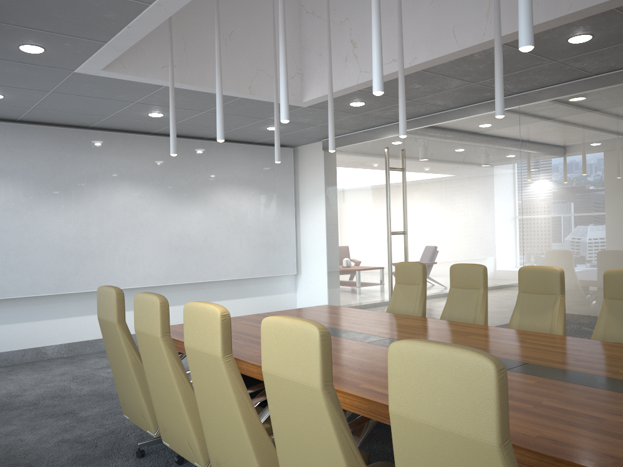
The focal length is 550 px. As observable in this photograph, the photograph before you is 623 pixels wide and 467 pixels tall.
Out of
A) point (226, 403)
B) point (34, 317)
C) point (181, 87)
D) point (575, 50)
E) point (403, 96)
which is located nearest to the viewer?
point (226, 403)

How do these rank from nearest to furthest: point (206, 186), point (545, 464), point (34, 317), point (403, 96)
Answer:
point (545, 464)
point (403, 96)
point (34, 317)
point (206, 186)

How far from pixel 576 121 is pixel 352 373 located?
4.86 metres

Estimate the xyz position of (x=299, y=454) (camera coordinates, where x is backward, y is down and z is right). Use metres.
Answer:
(-2.49, 1.00, -0.05)

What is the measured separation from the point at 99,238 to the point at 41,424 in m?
3.72

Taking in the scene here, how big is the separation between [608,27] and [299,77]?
12.0ft

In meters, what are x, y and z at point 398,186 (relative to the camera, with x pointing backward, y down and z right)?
(-8.87, -0.76, 1.40)

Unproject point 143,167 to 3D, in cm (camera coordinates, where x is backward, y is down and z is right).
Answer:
(-900, -108, -273)

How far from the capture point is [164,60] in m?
6.08

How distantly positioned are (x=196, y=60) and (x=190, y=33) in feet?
0.98

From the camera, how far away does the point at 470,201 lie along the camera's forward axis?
7.82 m

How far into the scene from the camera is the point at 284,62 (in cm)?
421

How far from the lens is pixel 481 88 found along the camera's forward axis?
683 centimetres

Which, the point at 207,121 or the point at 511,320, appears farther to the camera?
the point at 207,121

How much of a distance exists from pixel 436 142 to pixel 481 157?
835mm

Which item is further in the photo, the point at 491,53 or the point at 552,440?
the point at 491,53

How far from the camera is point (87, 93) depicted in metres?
6.58

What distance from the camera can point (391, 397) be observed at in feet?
6.25

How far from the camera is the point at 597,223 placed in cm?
646

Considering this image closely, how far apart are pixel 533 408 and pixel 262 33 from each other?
5.63m

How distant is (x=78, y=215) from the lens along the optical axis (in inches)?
329

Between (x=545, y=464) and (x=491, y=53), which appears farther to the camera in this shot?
(x=491, y=53)

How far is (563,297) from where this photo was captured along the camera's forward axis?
502 centimetres
